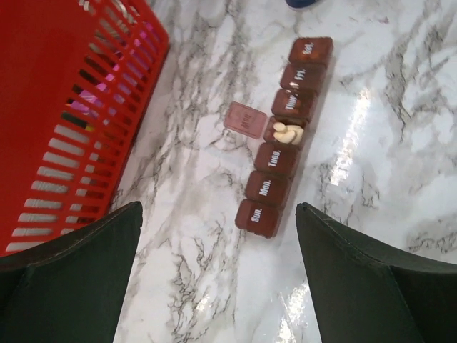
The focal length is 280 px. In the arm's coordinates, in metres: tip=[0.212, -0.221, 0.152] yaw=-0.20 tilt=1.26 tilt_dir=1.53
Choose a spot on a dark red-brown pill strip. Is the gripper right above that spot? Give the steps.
Dark red-brown pill strip: pixel (259, 218)
Where the gripper would land: (287, 238)
Error right in the image ≈ -0.018 m
Error up in the image ≈ 0.016 m
Image right, in the arm's axes = (cos(yaw), sin(yaw)) = (cos(-0.20), sin(-0.20)) = (0.980, -0.199)
Image up, in the arm's axes = (-sin(yaw), cos(yaw)) = (0.199, 0.980)
Move = error right × image right + error up × image up = -0.018 × (0.980, -0.199) + 0.016 × (0.199, 0.980) = (-0.014, 0.019) m
Goal = tip + move = (0.212, -0.221) + (-0.014, 0.019) = (0.198, -0.202) m
Length of the move = √((-0.014)² + 0.019²) = 0.024 m
Lined up (within 0.02 m)? 0.024 ≥ 0.02, so no
